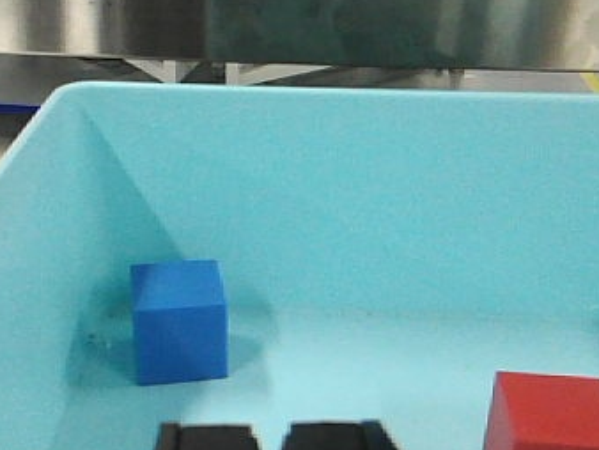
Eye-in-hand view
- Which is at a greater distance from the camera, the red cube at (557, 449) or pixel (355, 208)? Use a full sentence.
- Depth comparison of the red cube at (557, 449) and pixel (355, 208): the farther is pixel (355, 208).
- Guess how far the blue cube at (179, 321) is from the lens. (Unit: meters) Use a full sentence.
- The range from the camera to the blue cube at (179, 321) is 0.32 m.
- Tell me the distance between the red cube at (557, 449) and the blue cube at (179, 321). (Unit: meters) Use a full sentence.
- Going straight from the red cube at (557, 449) to the blue cube at (179, 321) covers 0.14 m.
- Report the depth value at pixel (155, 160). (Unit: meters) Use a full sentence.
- From the lens, pixel (155, 160) is about 0.36 m away.
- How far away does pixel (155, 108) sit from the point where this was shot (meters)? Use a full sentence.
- Pixel (155, 108) sits 0.35 m from the camera.
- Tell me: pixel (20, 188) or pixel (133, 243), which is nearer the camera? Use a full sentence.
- Looking at pixel (20, 188) and pixel (133, 243), what sits nearer the lens is pixel (20, 188).
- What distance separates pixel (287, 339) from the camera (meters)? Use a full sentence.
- From the look of it, pixel (287, 339) is 0.36 m from the camera.
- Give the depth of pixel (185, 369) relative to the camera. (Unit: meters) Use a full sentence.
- The distance between the lens and pixel (185, 369) is 0.33 m.
